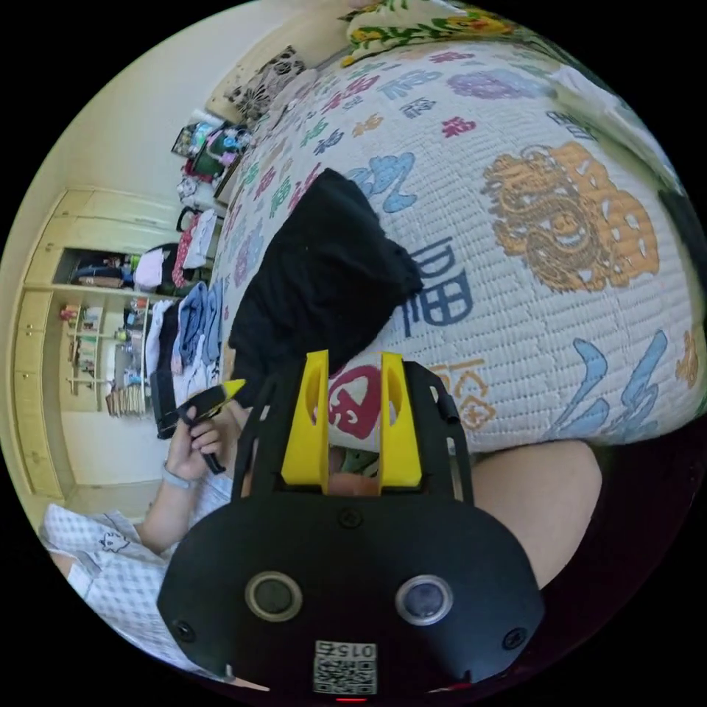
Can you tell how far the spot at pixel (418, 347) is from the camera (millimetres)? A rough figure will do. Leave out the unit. 182
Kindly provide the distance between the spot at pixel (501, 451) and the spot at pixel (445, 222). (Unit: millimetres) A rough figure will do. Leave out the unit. 213
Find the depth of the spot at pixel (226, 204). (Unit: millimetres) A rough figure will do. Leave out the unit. 1389
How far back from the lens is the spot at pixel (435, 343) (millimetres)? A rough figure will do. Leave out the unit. 172
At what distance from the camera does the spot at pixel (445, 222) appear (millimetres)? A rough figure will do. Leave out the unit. 163
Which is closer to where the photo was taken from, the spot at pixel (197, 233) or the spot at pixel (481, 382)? spot at pixel (481, 382)
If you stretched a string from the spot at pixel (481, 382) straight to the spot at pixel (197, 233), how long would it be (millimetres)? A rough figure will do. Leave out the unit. 1817
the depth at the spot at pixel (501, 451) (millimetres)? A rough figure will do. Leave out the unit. 137
